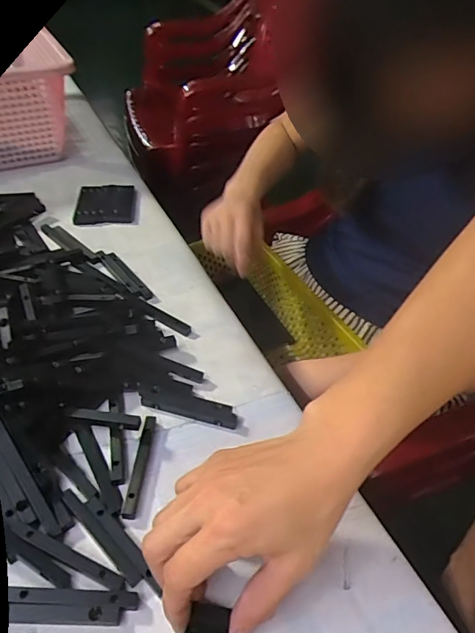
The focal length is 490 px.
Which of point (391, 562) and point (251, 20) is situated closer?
point (391, 562)

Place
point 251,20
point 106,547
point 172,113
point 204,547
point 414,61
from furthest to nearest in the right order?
1. point 251,20
2. point 172,113
3. point 414,61
4. point 106,547
5. point 204,547

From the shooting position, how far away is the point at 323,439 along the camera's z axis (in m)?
0.275

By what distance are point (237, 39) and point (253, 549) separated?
1.435 metres

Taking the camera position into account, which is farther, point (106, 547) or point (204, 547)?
point (106, 547)

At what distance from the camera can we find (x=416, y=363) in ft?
0.860

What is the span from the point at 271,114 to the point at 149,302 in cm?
80.5

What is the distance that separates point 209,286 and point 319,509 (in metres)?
0.278

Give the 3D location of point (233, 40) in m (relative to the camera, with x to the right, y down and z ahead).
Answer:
(-0.011, -0.752, 1.332)

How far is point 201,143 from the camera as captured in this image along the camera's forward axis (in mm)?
1054

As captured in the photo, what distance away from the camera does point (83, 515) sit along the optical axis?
0.312 m

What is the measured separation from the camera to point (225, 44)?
4.380ft

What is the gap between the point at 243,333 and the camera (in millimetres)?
452

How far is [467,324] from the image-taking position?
26.1 cm

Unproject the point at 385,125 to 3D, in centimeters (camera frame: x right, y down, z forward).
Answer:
(15.7, -20.3, 52.1)

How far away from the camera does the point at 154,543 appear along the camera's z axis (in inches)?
10.45

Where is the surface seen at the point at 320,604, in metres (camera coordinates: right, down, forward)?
(0.049, 0.171, 0.291)

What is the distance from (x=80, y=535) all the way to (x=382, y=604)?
0.189 m

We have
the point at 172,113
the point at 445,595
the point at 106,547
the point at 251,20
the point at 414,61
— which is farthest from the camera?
the point at 251,20

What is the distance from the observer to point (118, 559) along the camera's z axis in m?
0.298

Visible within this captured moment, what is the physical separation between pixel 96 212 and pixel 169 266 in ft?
0.389

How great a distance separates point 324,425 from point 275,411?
0.111 metres
